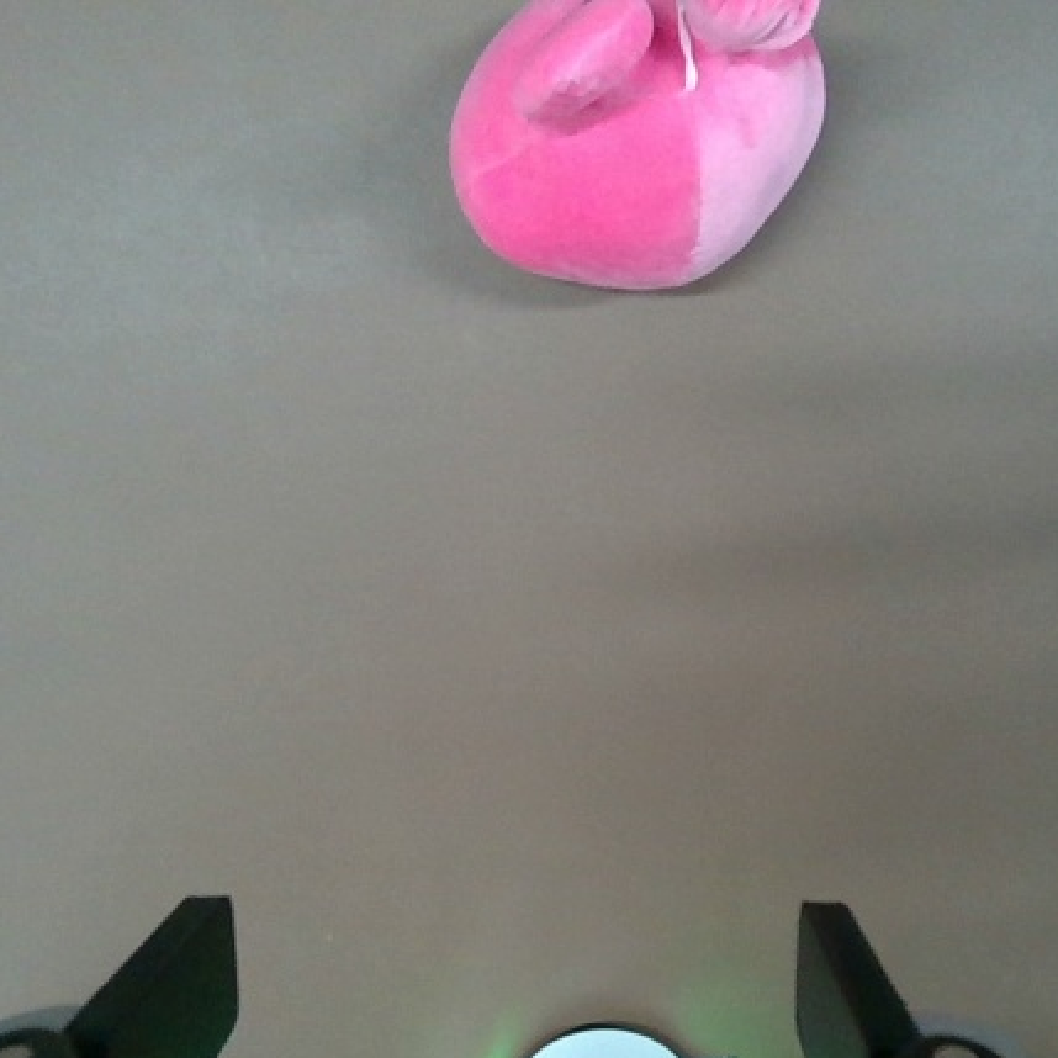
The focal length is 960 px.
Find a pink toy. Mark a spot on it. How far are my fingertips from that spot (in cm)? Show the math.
Where the fingertips would meet: pixel (519, 963), depth: about 16.4 cm
Pink toy: pixel (635, 149), depth: about 39.0 cm
Forward = object depth - fingertip depth = 39.0 - 16.4 = 22.6 cm
Right of the fingertips: about 3.3 cm
Down from the fingertips: about -24.8 cm
Distance = sqrt(forward^2 + right^2 + down^2) = sqrt(22.6^2 + 3.3^2 + (-24.8)^2) = 33.7 cm
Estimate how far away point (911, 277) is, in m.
0.567
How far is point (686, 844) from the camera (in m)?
0.674
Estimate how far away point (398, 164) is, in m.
0.543
